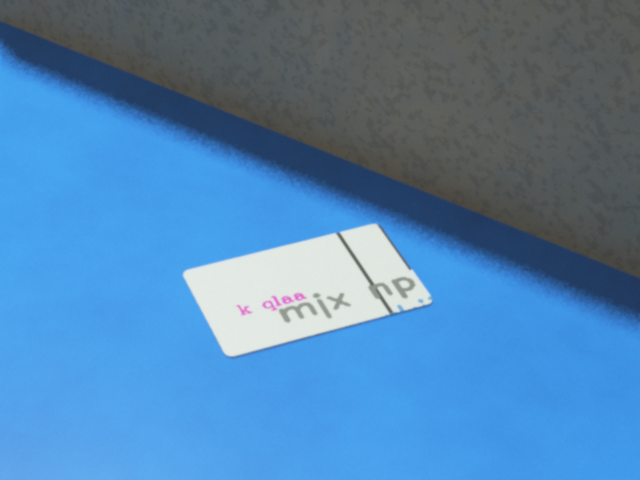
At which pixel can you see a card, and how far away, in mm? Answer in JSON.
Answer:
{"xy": [305, 289], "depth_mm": 617}

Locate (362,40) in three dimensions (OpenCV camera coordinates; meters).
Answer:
(0.017, -0.082, 0.645)

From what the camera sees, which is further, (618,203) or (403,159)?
(403,159)

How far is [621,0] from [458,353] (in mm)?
143

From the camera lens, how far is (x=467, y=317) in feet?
1.99

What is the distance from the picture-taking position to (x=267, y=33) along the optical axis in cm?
67.4

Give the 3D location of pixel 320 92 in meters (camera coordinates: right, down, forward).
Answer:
(0.000, -0.063, 0.674)

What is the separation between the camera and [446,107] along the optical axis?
2.092ft

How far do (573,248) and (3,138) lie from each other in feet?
0.84

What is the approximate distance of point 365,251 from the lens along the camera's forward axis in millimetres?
636

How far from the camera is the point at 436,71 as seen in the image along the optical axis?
63.1cm

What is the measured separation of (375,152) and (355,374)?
12.8 cm

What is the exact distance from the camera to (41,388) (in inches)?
22.58

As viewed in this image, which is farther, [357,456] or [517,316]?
[517,316]

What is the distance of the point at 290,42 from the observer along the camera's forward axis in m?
0.67

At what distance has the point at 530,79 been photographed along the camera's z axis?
1.987 feet

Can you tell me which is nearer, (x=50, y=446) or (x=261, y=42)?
(x=50, y=446)

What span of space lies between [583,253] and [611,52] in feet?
0.31
